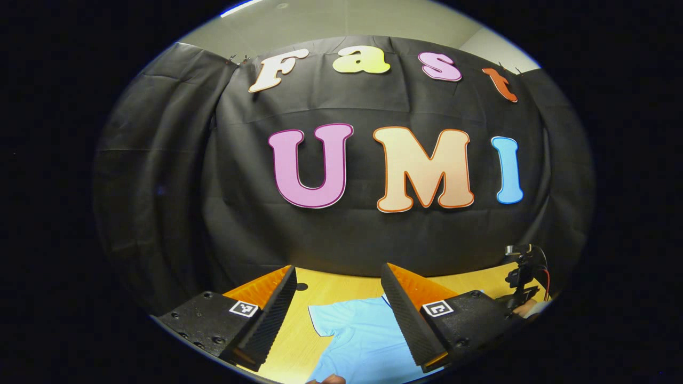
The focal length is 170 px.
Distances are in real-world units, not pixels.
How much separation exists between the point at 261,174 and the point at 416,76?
70.5cm

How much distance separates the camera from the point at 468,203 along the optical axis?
0.43 meters

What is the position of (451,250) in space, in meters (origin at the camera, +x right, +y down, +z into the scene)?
(0.381, 0.218, 0.474)

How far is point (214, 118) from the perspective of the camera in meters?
0.60

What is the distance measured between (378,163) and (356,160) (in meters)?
0.07

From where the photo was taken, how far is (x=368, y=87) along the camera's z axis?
466 millimetres

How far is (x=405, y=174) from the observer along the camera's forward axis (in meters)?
0.47

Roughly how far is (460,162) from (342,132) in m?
0.38

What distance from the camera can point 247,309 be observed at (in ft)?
0.20

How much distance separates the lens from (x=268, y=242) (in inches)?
24.71

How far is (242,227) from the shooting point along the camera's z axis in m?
0.63

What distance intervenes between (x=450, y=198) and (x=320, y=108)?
53.0cm

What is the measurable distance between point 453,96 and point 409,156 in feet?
1.09

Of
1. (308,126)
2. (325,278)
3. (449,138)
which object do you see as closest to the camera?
(449,138)

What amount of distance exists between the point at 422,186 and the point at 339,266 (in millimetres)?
435

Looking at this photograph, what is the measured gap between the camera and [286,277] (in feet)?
0.39

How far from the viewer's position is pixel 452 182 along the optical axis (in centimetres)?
43.6

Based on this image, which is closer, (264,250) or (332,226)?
(332,226)

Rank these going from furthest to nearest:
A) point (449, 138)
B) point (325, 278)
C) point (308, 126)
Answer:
1. point (325, 278)
2. point (308, 126)
3. point (449, 138)

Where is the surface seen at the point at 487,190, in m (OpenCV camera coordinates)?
(0.486, -0.021, 0.410)

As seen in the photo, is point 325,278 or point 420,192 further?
point 325,278

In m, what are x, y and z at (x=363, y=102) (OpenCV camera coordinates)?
(0.072, -0.342, 0.474)

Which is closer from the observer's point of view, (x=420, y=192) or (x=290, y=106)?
(x=420, y=192)
